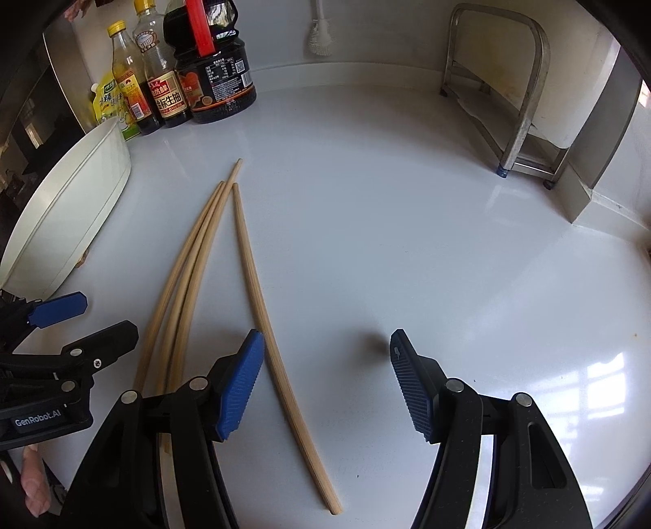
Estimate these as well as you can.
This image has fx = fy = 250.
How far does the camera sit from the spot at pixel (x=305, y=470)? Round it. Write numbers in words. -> ten centimetres
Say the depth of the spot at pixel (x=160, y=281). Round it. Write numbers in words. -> fifteen centimetres
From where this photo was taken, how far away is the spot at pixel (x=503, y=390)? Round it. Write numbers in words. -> ten centimetres
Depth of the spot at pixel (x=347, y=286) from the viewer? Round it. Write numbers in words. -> fourteen centimetres
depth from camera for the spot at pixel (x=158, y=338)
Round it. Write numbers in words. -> thirteen centimetres
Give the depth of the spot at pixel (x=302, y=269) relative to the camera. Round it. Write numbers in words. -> fifteen centimetres
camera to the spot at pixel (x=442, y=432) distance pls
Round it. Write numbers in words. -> six centimetres
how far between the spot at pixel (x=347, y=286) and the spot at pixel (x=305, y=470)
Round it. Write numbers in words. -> ten centimetres
